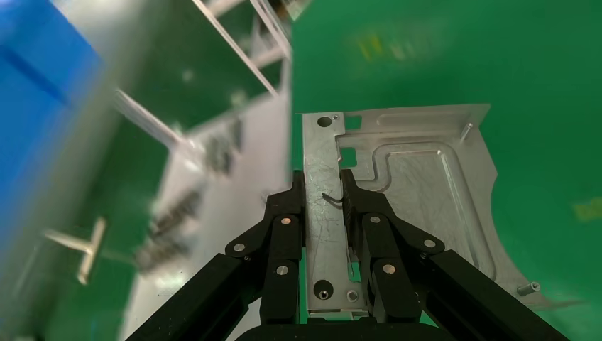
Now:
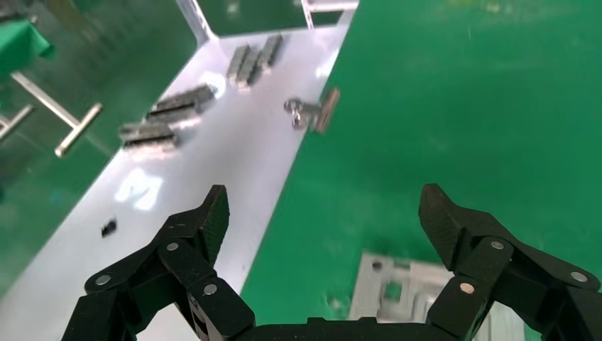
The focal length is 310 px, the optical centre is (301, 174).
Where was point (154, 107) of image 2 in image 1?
[155, 227]
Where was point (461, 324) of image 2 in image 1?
on the gripper
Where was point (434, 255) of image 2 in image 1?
hidden
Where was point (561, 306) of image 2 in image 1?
on the gripper
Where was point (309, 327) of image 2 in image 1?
on the gripper
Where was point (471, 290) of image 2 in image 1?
on the gripper
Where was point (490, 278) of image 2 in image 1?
on the gripper
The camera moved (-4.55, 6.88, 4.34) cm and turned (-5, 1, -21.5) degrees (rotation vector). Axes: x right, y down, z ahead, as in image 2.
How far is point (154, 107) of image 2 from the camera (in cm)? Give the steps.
Same point in image 1: (155, 227)
Lens distortion: small
Without the rotation = (155, 227) rotated by (5, -1, 21.5) degrees = (145, 142)
Shift in y = 142 − 107 = 35 px
Pixels from centre = 142 − 174 = -32 px
Depth = (focal length × move down − pixels from centre × move ahead) / shift = (310 × 6.88 − (-32) × 4.34) / 35 = (2132.8 − (-138.88)) / 35 = 2271.68 / 35 = 64.9 cm
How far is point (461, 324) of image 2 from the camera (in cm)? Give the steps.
Same point in image 1: it moves with the camera, so can't triangulate
Depth ≈ 7.3 cm
